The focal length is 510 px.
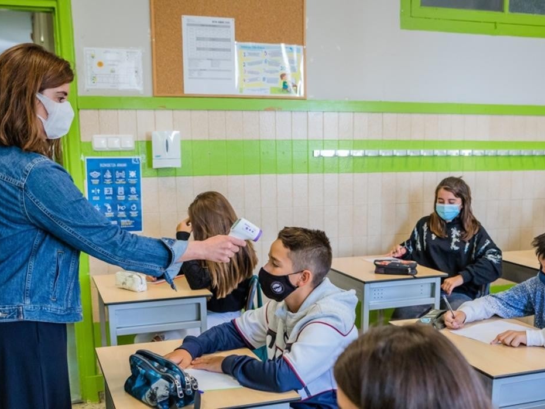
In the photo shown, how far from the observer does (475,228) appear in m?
3.55

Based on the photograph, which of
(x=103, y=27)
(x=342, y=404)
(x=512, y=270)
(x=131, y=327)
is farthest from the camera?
(x=512, y=270)

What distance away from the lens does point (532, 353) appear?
1924 mm

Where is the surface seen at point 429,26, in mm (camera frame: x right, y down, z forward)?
(1196, -1351, 3939)

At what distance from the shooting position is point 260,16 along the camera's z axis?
3.51 metres

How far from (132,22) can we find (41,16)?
1092 mm

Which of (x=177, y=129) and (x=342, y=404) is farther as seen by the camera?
(x=177, y=129)

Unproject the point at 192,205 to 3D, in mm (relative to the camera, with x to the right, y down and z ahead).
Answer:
(-475, 5, 3032)

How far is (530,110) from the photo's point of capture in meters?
4.27

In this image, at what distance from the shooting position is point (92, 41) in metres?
3.20

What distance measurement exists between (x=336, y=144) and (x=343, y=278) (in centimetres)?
104

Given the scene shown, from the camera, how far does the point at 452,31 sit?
400 centimetres

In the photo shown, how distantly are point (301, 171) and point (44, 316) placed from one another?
8.45 feet

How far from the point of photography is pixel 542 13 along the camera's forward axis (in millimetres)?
4235

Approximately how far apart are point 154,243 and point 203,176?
2008 millimetres

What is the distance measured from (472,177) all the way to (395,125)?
0.82 m

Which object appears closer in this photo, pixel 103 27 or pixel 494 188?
pixel 103 27

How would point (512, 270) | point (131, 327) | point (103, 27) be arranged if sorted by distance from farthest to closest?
point (512, 270)
point (103, 27)
point (131, 327)

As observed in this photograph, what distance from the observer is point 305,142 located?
3751mm

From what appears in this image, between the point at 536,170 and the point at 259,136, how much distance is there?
2.43 metres

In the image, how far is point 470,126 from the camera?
4126mm

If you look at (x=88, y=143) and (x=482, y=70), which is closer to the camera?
(x=88, y=143)

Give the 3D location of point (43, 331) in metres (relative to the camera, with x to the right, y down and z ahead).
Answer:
(-0.64, 0.35, 1.42)
